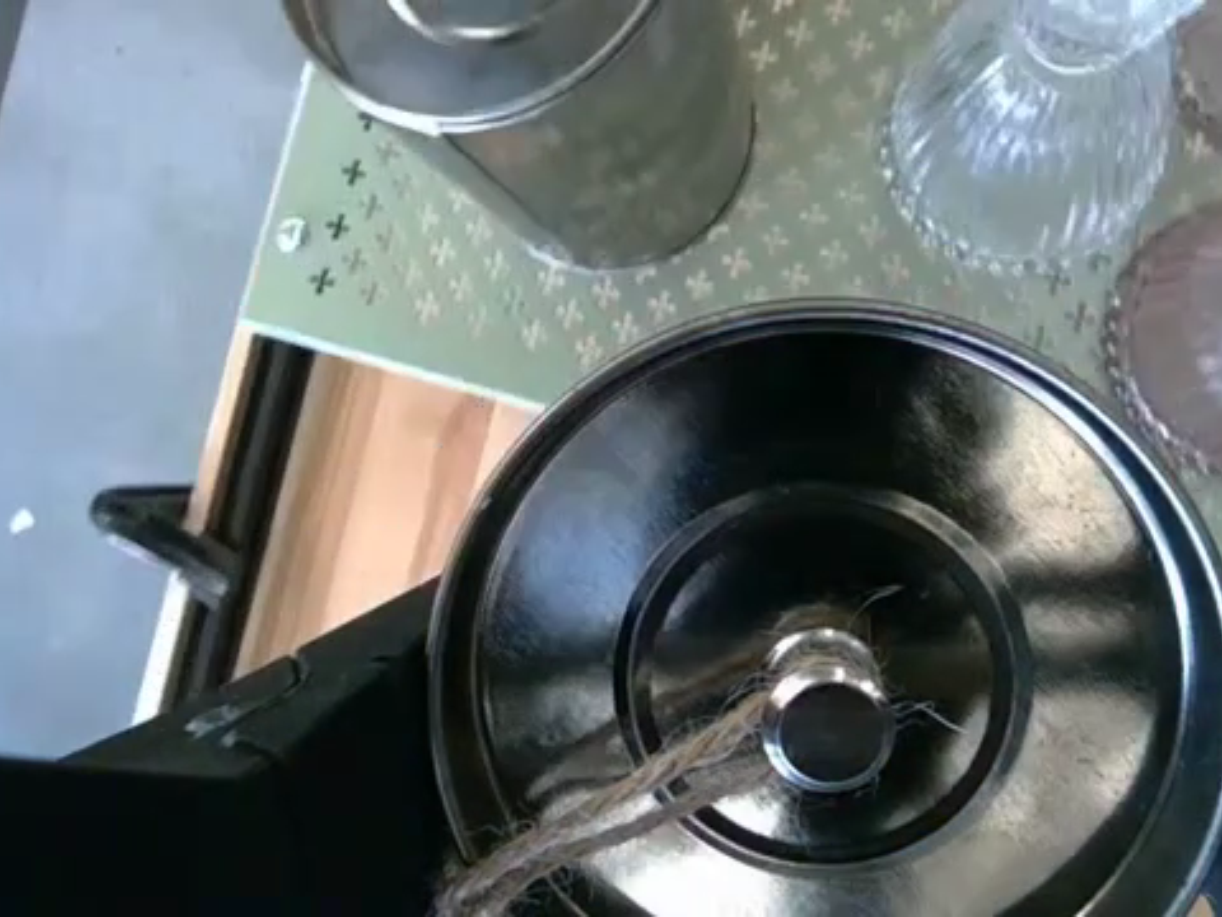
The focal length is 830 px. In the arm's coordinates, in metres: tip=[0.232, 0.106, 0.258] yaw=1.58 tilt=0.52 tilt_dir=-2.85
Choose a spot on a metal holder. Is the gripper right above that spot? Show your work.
Metal holder: at (828, 643)
Going straight down, the gripper lands at: (810, 612)
Error right in the picture ≈ 0.004 m
Error up in the picture ≈ -0.003 m
Picture right, in the arm's axes = (cos(yaw), sin(yaw)) = (cos(1.58), sin(1.58)) = (-0.009, 1.000)
Picture up, in the arm's axes = (-sin(yaw), cos(yaw)) = (-1.000, -0.009)
Move = error right × picture right + error up × picture up = 0.004 × (-0.009, 1.000) + (-0.003) × (-1.000, -0.009) = (0.003, 0.004) m
New position = tip + move = (0.232, 0.106) + (0.003, 0.004) = (0.235, 0.110) m
Length of the move = √(0.003² + 0.004²) = 0.005 m
Lined up (within 0.02 m)? 0.005 < 0.02, so yes
